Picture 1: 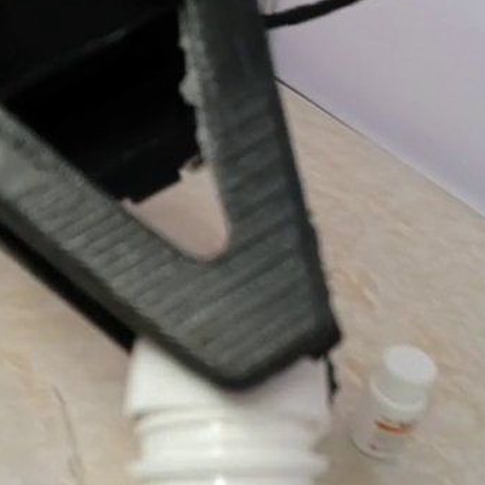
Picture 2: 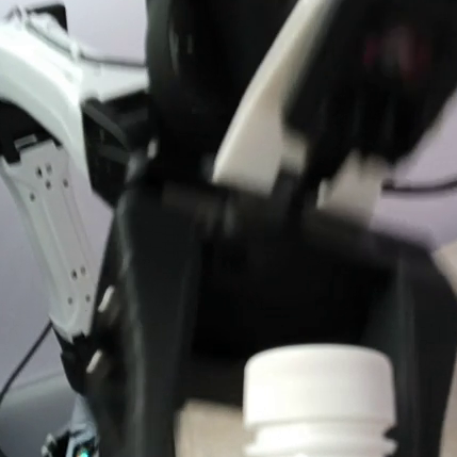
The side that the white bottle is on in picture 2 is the right.
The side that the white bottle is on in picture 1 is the right.
